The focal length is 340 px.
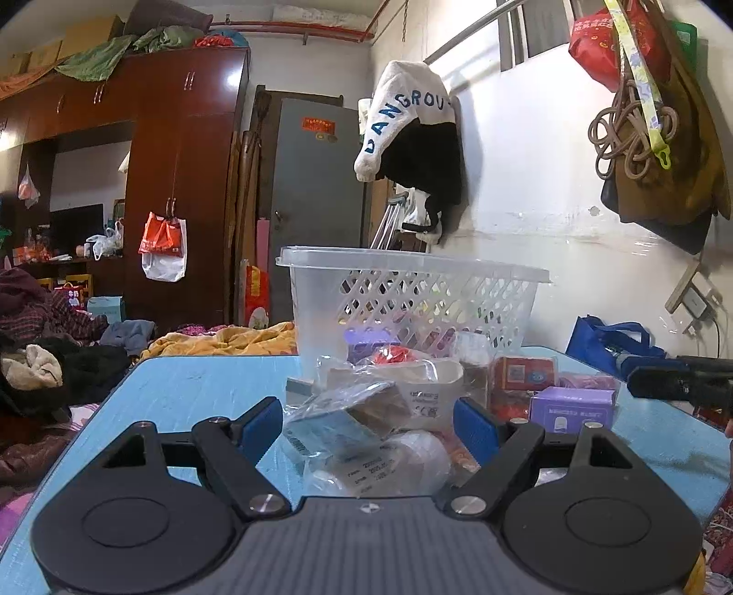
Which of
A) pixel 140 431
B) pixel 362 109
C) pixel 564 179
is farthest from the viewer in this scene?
pixel 362 109

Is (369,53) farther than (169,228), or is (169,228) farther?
(369,53)

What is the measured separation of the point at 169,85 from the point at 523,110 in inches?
90.70

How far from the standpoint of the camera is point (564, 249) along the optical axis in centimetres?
86.3

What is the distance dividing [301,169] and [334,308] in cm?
252.6

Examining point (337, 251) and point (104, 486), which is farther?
point (337, 251)

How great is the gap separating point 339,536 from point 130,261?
8.342 ft

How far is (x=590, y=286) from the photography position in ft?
2.55

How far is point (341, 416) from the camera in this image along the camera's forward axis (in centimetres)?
12.9

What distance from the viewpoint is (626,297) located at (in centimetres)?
66.1

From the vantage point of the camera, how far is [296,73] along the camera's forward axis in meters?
2.36

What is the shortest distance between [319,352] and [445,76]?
1734 mm

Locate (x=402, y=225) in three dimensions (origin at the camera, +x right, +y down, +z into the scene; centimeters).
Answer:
(17.1, -46.9, 155.9)

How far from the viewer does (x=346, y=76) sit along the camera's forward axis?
2471 mm

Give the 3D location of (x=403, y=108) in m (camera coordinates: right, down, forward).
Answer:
(0.145, -0.842, 1.129)

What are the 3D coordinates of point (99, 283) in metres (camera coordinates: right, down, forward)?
(-1.912, -0.301, 1.889)

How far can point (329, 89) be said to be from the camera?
247.3 cm

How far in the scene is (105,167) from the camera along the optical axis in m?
2.01

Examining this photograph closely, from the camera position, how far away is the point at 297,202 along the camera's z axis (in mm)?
2525

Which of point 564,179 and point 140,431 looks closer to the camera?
point 140,431

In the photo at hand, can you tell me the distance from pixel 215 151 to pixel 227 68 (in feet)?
2.22

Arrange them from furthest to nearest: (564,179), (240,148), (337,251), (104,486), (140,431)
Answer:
(240,148)
(564,179)
(337,251)
(140,431)
(104,486)

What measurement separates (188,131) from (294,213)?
106.6 centimetres
